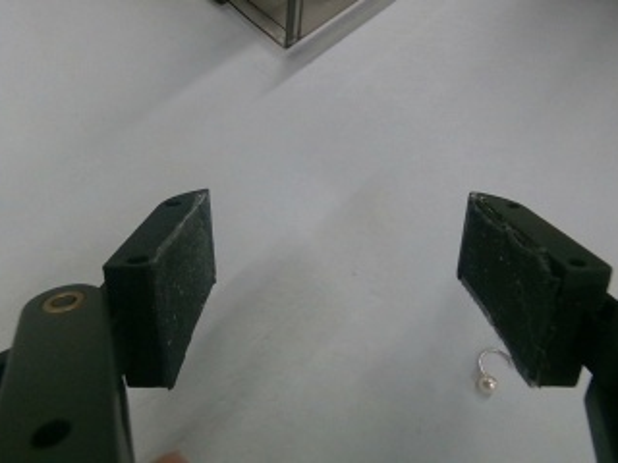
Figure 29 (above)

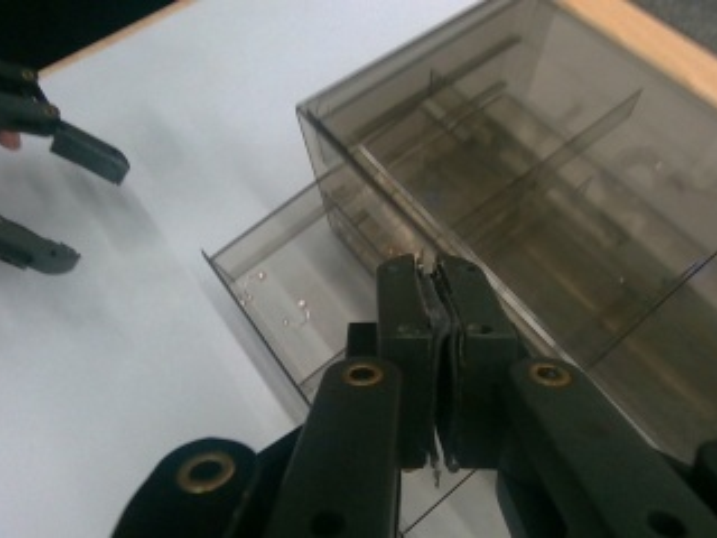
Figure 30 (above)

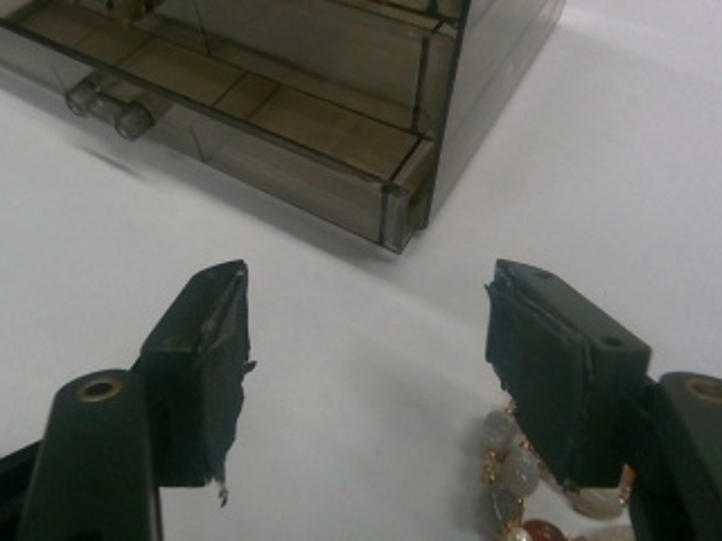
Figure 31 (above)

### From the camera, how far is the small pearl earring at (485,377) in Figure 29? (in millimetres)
around 128 mm

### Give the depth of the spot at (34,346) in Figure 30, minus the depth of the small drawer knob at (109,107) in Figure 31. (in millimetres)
127 mm

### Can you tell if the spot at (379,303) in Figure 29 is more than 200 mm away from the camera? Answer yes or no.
no

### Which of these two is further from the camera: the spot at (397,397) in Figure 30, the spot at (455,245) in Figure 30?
the spot at (455,245) in Figure 30

